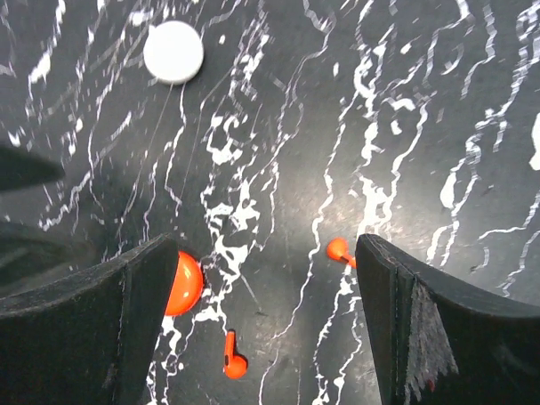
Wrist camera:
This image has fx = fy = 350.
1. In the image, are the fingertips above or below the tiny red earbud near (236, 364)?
above
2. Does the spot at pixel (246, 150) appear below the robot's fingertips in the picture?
no
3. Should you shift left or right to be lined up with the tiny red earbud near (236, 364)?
left
